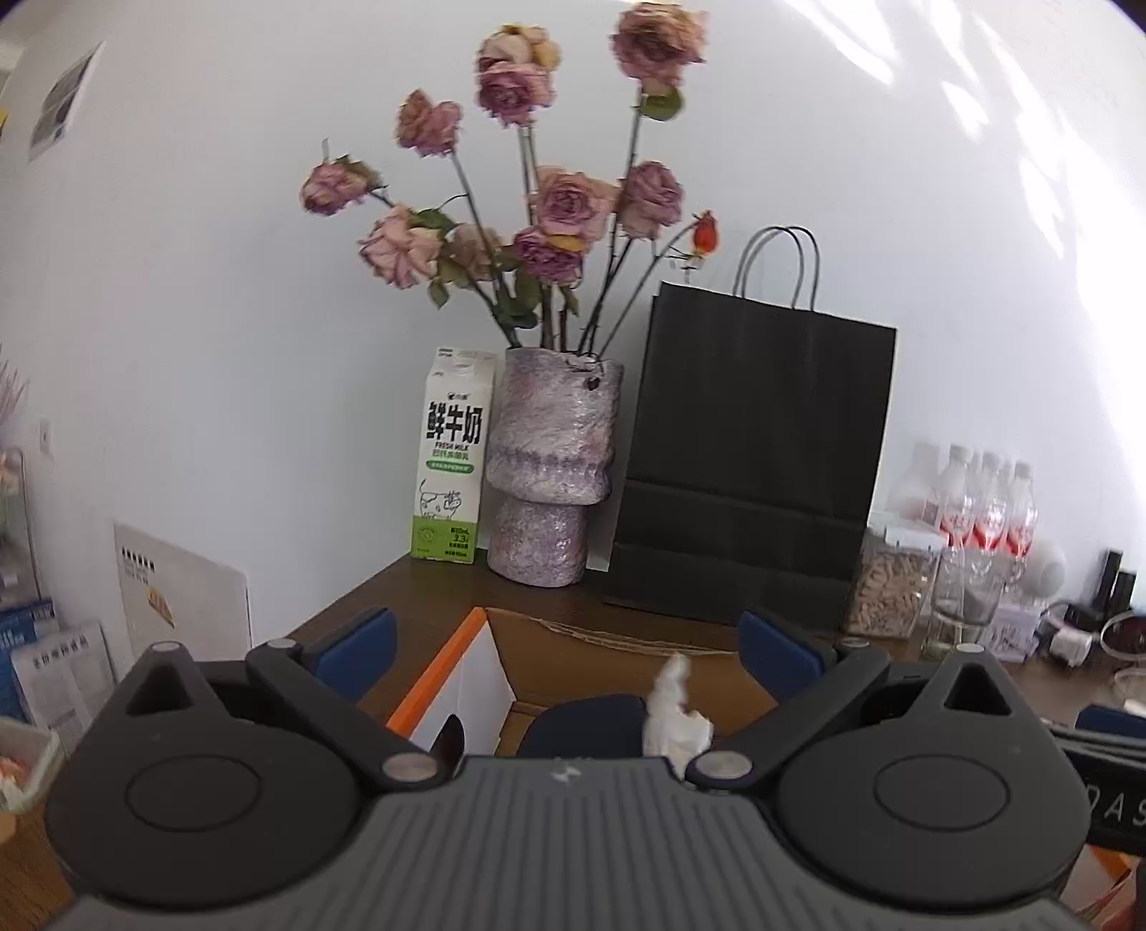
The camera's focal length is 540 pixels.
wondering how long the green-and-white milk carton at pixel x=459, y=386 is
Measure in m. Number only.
0.235
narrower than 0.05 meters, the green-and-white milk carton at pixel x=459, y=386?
No
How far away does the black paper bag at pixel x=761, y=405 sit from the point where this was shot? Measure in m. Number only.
0.498
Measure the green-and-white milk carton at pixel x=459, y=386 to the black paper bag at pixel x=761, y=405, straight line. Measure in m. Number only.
0.311
